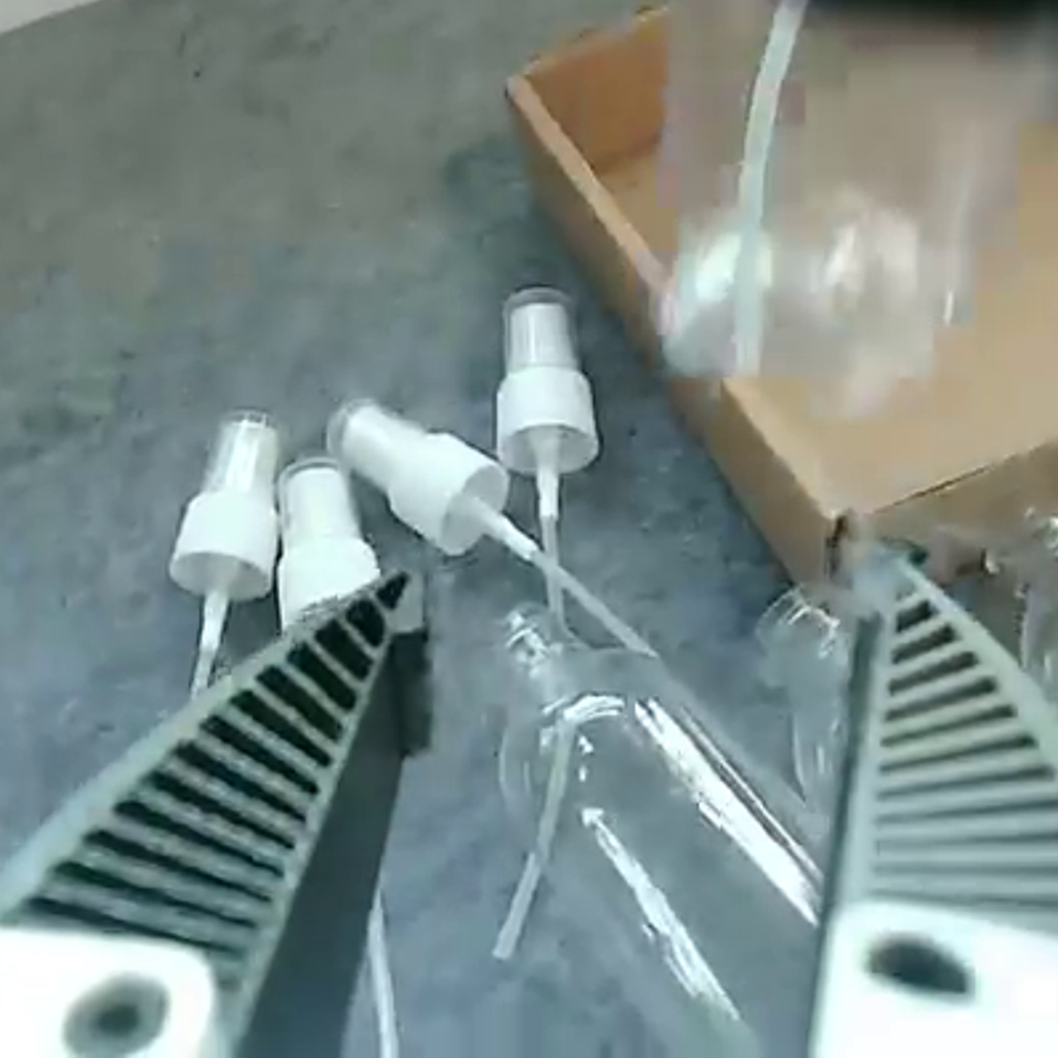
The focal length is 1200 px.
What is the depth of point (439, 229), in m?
0.33
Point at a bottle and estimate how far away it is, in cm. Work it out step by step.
Location: (681, 846)
Opposite edges: (556, 907), (749, 761)
Size in the image = sqrt((749 - 556)**2 + (907 - 761)**2) = 242 px
Actual size ~ 4.6 cm
Depth = focal length * actual size / size in the image = 1200 * 4.6 / 242 = 22.8 cm
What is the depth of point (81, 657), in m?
0.28
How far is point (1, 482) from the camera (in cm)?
31.2
